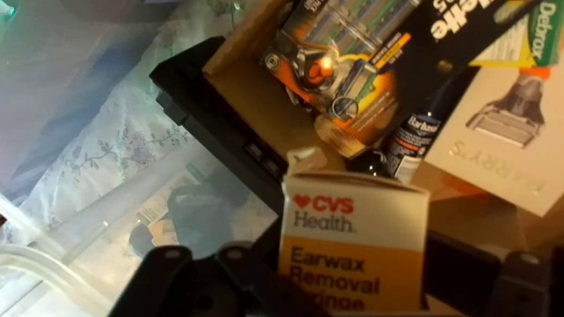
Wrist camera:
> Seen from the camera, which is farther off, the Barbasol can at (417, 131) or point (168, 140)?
Point (168, 140) is deeper.
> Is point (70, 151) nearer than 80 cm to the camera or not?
Yes.
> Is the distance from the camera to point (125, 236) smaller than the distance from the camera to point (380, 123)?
No.
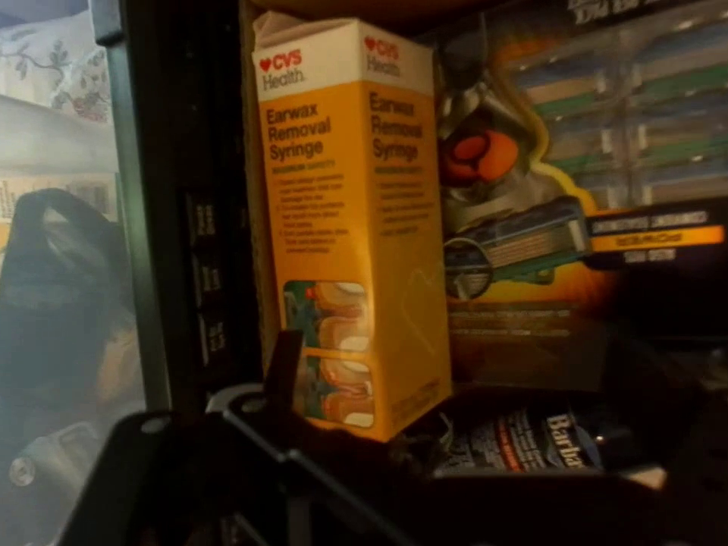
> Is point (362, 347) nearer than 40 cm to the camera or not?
Yes.
